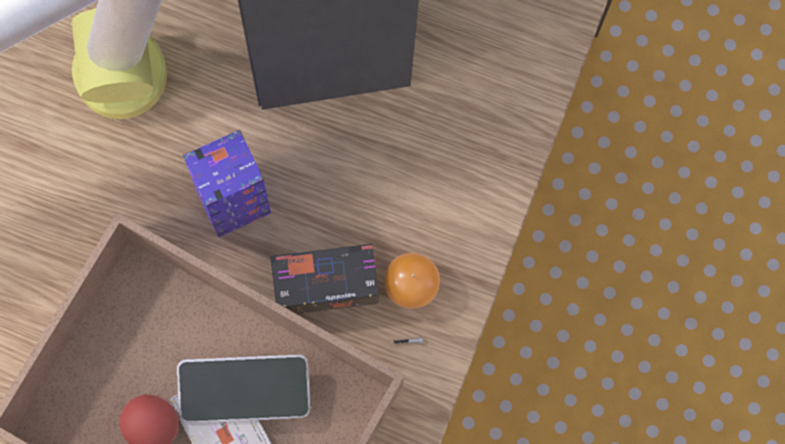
Along the camera's viewing axis, the box near (228,183) is 2.32 meters out.
The direct distance between the phone near (243,388) and pixel (247,223) works out to 0.22 meters.
The nearer to the camera, of pixel (753,36) and the phone near (243,388), is the phone near (243,388).
Of pixel (524,279) and pixel (265,435), the one farther from the camera is pixel (524,279).
